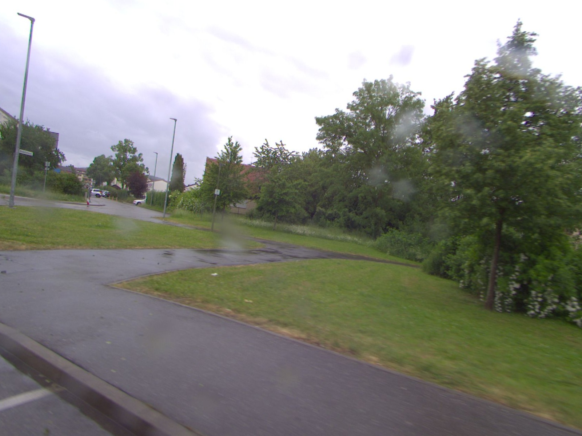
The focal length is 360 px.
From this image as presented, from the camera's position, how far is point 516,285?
29.5 ft

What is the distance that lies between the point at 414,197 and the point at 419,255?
1134cm

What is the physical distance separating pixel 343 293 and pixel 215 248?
7553 mm

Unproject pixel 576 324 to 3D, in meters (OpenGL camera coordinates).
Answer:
(6.98, -2.50, -8.66)

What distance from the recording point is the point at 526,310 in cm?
943

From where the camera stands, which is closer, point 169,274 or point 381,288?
point 169,274

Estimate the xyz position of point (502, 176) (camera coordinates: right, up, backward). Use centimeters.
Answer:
(483, 92, -820)

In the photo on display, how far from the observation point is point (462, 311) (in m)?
8.36

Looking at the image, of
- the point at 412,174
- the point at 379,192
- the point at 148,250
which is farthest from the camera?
the point at 379,192

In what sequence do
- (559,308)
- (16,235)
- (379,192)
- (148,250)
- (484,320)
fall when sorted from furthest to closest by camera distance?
1. (379,192)
2. (148,250)
3. (16,235)
4. (559,308)
5. (484,320)

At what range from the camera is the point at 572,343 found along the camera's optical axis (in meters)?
6.84

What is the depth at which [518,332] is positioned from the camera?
6.97 meters

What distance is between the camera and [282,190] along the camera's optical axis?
30957 mm

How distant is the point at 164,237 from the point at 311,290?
8913 mm

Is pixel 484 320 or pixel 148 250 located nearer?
pixel 484 320

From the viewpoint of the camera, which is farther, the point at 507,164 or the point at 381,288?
the point at 381,288

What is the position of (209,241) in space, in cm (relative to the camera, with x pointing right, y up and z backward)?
(-365, -104, -1615)

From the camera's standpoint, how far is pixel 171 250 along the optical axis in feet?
39.2

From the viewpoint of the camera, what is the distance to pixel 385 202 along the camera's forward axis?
33.0 m

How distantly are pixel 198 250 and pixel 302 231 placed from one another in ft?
61.6

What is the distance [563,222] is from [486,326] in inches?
107

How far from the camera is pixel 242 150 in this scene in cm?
3514

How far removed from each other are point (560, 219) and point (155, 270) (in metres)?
8.81
